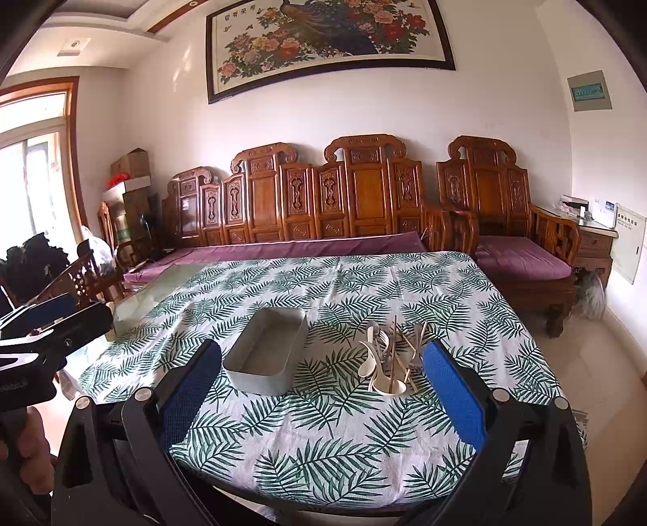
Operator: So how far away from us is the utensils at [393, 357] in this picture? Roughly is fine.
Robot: 44 cm
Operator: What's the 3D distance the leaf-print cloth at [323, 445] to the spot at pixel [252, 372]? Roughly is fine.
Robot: 22 cm
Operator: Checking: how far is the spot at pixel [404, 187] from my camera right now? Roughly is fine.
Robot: 143 cm
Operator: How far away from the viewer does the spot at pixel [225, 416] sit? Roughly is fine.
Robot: 36 cm
